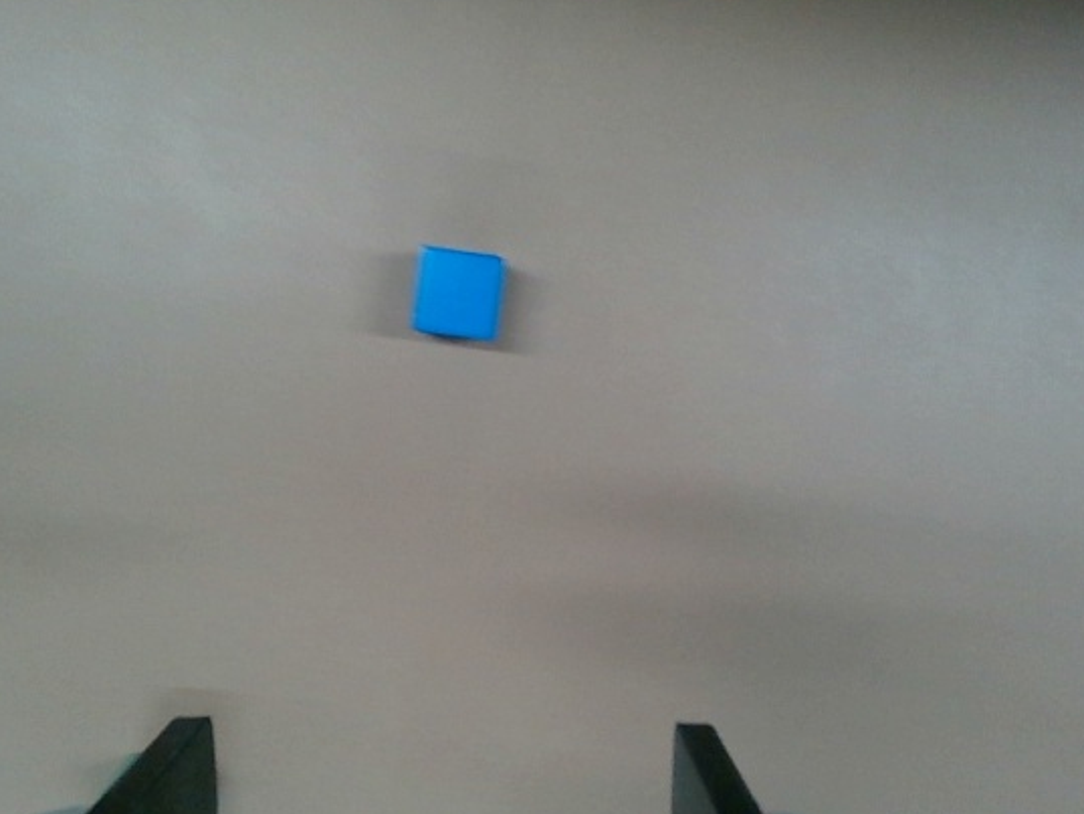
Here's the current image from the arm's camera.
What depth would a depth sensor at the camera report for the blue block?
45.8 centimetres
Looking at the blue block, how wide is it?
5.0 centimetres
